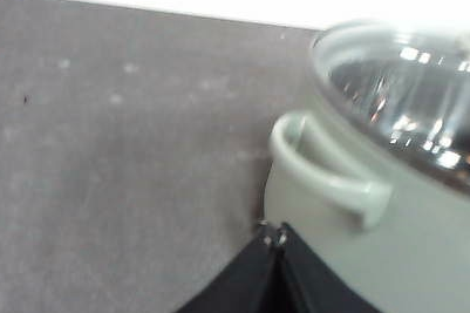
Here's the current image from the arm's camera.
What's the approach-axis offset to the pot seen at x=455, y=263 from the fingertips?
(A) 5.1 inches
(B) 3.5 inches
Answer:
(B) 3.5 inches
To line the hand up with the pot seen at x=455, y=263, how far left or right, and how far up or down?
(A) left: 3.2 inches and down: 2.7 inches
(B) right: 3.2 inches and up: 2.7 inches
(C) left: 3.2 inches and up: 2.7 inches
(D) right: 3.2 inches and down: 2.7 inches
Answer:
(D) right: 3.2 inches and down: 2.7 inches
